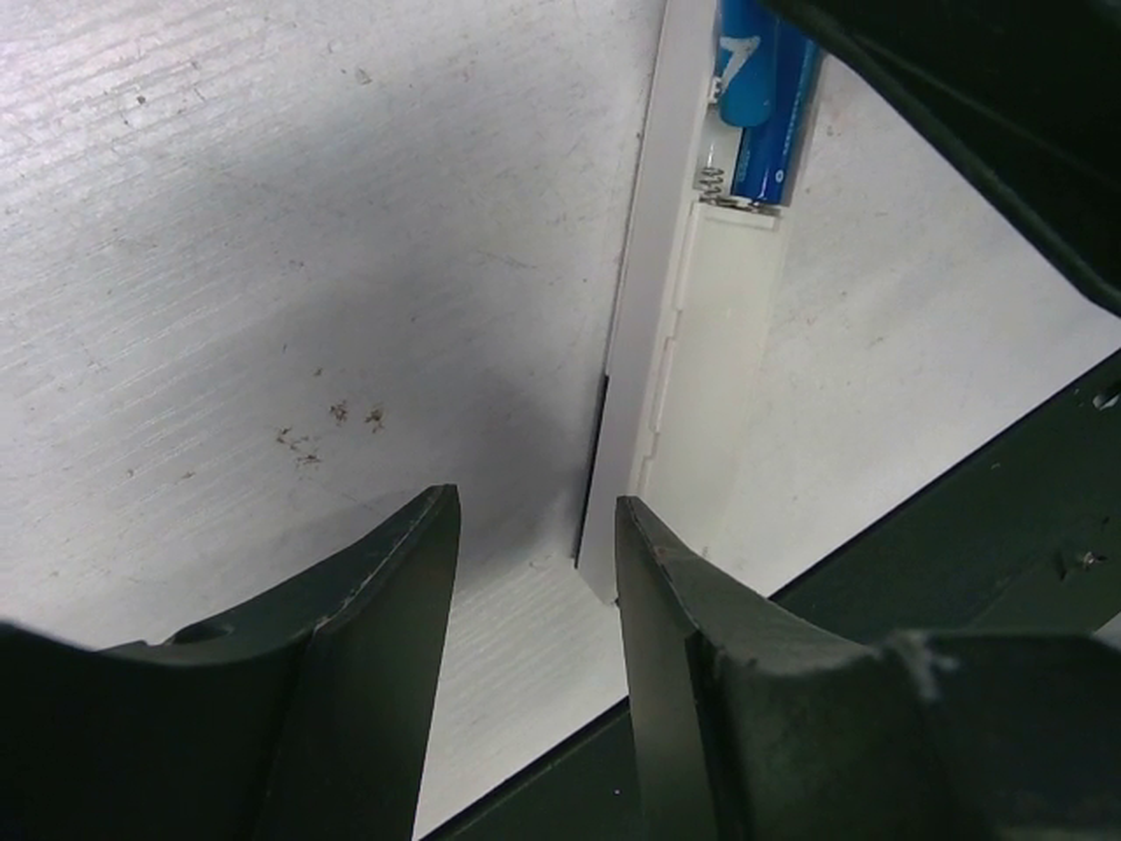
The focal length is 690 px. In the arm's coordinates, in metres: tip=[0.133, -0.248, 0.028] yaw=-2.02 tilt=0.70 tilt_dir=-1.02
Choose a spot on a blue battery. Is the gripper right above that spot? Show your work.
Blue battery: at (754, 106)
Spot straight below the gripper: (507, 481)
Offset right in the picture: about 0.043 m
Offset up in the picture: about 0.081 m
Picture right, in the arm's axes = (cos(yaw), sin(yaw)) = (cos(-2.02), sin(-2.02)) = (-0.434, -0.901)
Picture up, in the arm's axes = (-sin(yaw), cos(yaw)) = (0.901, -0.434)
Move = offset right * picture right + offset up * picture up = 0.043 * (-0.434, -0.901) + 0.081 * (0.901, -0.434) = (0.054, -0.074) m
Target = tip + move = (0.133, -0.248) + (0.054, -0.074) = (0.187, -0.322) m
Distance to move = sqrt(0.054^2 + (-0.074)^2) = 0.092 m
Lined up (within 0.02 m)? 0.092 >= 0.02, so no
